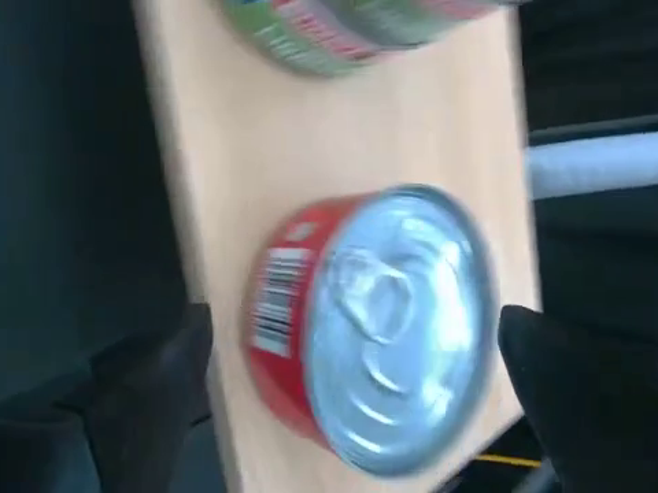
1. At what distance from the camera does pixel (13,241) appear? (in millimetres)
209
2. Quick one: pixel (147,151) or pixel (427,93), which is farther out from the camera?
pixel (147,151)
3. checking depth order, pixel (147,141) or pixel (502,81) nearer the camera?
pixel (502,81)
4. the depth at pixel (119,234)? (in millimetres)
243
